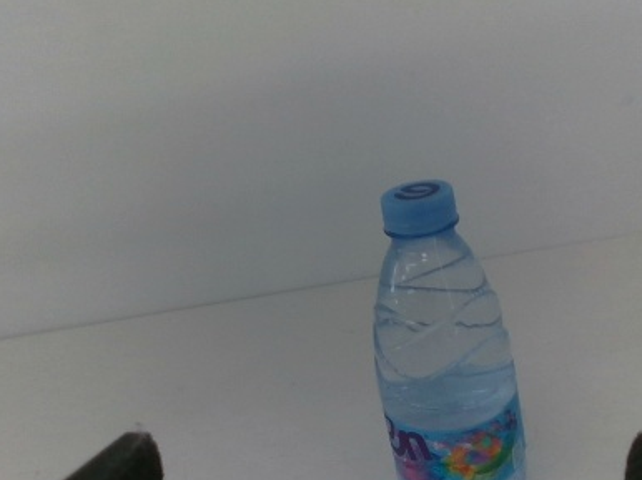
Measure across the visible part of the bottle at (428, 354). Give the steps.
Actual size ~ 6.1 cm
Edge pixels: (376, 365), (507, 340)
Size in pixels = sqrt((507 - 376)**2 + (365 - 340)**2) = 133 px
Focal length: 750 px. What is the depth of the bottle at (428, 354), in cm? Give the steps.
Distance = focal length * actual size / size in pixels = 750 * 6.1 / 133 = 34.4 cm
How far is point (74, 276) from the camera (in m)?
0.673
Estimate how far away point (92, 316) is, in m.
0.690
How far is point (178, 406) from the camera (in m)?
0.521
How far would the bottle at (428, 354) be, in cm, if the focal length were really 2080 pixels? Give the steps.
Distance = focal length * actual size / size in pixels = 2080 * 6.1 / 133 = 95.4 cm
